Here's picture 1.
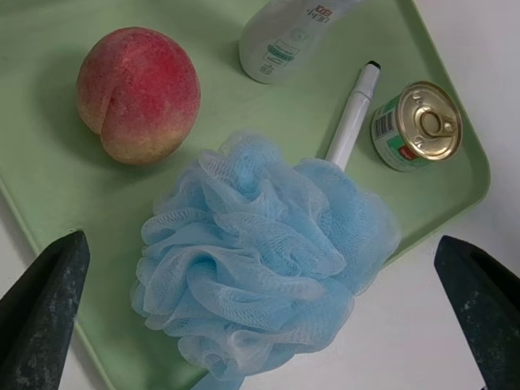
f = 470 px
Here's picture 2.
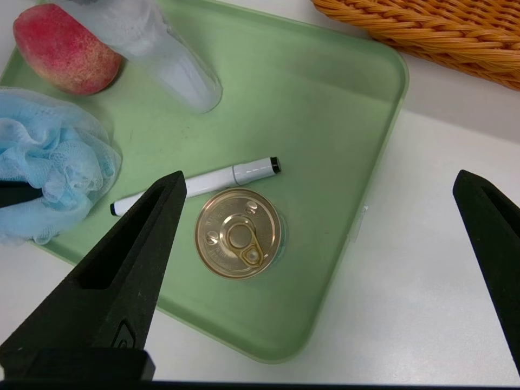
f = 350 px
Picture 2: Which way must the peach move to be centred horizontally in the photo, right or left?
right
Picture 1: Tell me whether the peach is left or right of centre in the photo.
left
